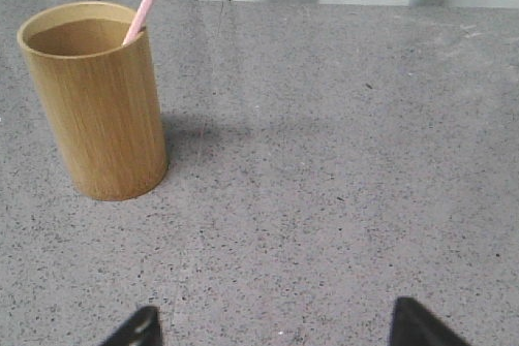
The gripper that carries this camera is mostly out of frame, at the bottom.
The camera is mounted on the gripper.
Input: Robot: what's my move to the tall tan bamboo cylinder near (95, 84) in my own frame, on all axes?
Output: left 4.7 inches, up 1.0 inches, forward 9.3 inches
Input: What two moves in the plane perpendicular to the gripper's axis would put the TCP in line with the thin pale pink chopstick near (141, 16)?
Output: left 3.6 inches, up 2.6 inches
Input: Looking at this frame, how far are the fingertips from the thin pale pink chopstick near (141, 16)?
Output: about 11.1 inches
